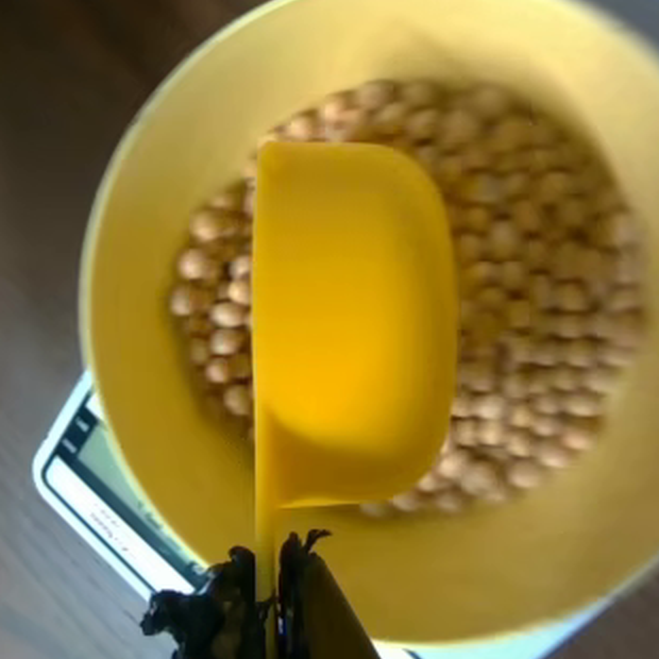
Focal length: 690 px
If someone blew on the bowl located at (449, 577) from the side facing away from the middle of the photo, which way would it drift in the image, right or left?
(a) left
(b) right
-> a
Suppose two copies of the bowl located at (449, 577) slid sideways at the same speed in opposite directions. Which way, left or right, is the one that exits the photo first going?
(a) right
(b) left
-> a
